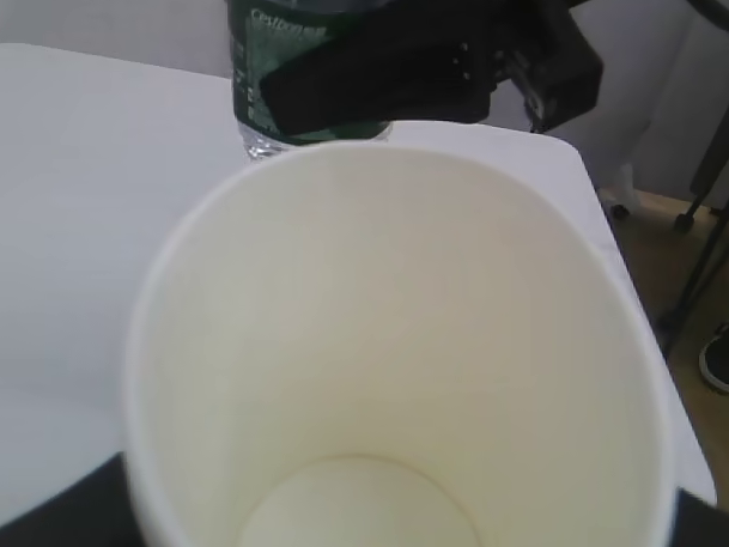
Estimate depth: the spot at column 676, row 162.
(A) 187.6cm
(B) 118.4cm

A

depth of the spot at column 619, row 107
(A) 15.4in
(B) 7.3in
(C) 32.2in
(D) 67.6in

D

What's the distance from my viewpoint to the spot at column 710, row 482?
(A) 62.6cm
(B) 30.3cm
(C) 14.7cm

B

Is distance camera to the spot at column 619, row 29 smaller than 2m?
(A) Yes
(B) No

A

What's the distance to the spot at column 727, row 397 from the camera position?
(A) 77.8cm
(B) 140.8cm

B

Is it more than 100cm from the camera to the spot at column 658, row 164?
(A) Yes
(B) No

A

